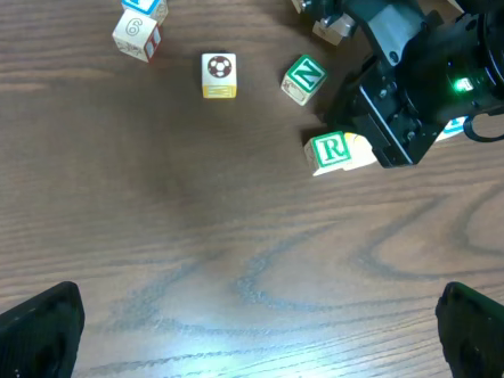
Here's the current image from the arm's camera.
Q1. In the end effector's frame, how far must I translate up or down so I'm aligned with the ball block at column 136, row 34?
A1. up: 1.5 inches

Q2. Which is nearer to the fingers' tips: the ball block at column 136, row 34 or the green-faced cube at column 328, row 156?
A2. the green-faced cube

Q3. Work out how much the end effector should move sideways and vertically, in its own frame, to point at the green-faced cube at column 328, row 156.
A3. right: 2.4 inches, down: 2.2 inches

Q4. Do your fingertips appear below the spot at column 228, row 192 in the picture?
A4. yes

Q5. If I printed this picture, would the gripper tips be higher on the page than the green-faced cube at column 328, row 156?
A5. no

